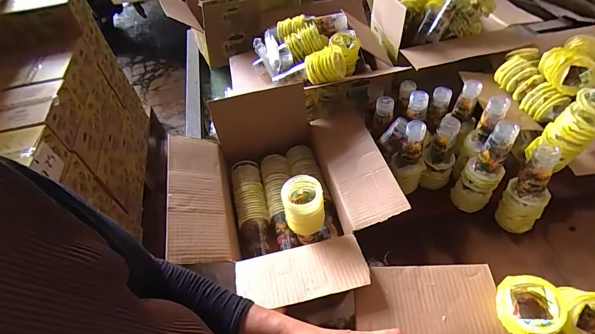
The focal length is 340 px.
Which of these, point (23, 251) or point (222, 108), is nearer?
point (23, 251)

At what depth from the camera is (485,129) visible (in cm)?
72.4

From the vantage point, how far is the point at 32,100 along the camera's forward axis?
3.588 feet

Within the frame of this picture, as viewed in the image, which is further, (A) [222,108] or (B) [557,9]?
(B) [557,9]

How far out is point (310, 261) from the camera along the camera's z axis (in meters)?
0.604

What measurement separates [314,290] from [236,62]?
0.710 metres

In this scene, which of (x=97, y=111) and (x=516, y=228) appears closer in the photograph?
(x=516, y=228)

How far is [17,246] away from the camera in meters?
0.228

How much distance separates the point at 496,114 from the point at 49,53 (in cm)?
147.4

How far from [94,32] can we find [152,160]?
2.142 feet

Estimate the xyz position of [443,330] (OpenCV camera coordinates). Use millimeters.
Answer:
(226, 254, 521)

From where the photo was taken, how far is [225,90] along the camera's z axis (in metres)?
1.120

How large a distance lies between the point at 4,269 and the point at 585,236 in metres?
0.976

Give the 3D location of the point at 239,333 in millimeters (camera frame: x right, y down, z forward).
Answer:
(-69, 198, 400)

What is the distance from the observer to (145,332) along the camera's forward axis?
0.273 m

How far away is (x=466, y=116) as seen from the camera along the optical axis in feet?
2.731

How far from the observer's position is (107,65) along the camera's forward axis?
1.510 meters

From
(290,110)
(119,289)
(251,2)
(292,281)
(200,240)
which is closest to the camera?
(119,289)

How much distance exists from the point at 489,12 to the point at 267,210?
84.2cm

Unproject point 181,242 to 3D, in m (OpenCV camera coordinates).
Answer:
(-0.215, 0.139, 0.622)

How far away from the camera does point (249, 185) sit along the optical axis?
810 millimetres

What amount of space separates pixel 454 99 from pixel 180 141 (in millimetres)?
672

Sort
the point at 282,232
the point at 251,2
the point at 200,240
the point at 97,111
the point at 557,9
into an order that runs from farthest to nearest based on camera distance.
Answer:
1. the point at 97,111
2. the point at 557,9
3. the point at 251,2
4. the point at 282,232
5. the point at 200,240
